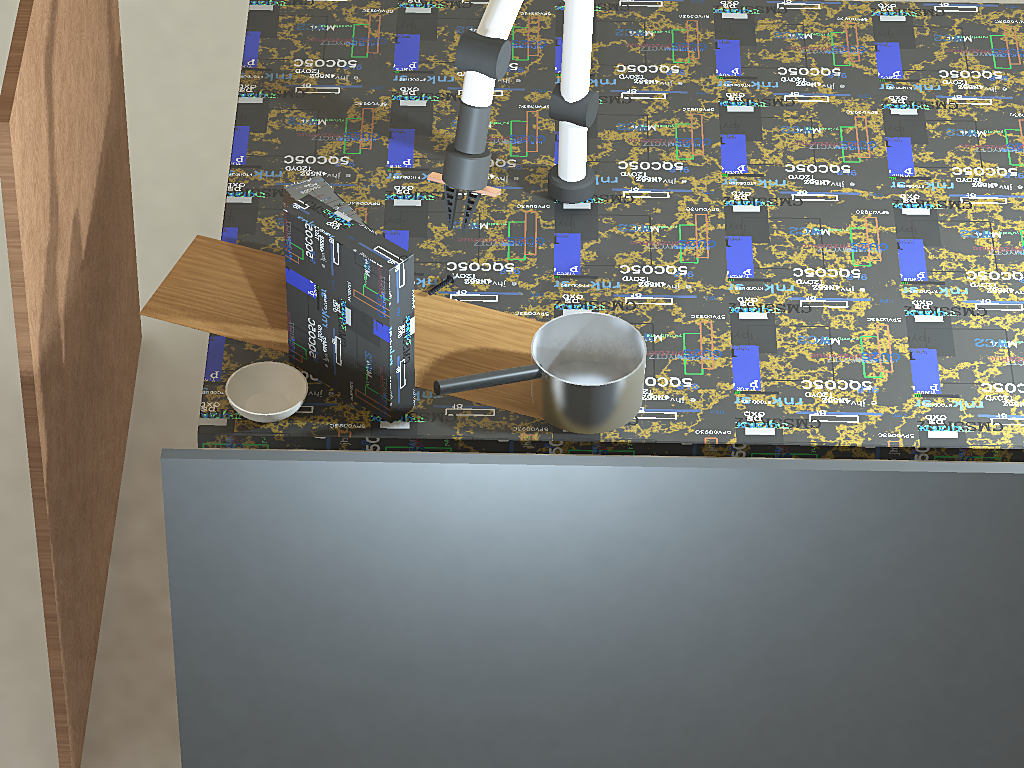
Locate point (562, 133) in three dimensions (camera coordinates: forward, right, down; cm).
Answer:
(562.3, 7.9, -39.3)

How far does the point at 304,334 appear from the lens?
5317 millimetres

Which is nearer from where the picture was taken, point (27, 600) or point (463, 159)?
point (463, 159)

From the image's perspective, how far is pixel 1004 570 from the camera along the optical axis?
16.189 feet

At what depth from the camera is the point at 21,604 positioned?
20.021ft

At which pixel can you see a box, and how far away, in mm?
[350, 307], 5200 mm

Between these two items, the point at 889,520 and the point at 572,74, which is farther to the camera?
the point at 572,74

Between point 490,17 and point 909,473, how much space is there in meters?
0.901

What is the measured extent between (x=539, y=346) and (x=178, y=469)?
27.82 inches

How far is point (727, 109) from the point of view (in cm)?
588.7

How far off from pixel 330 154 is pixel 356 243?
66.9 cm

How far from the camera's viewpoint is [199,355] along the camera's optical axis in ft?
21.691

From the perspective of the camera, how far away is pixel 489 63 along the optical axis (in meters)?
5.073

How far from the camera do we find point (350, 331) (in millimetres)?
5230

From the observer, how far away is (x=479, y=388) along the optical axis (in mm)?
5193

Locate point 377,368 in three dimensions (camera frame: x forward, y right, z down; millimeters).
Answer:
(5229, -196, -23)

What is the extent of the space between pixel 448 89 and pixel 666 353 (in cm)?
75.5

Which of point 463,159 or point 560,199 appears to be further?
point 560,199
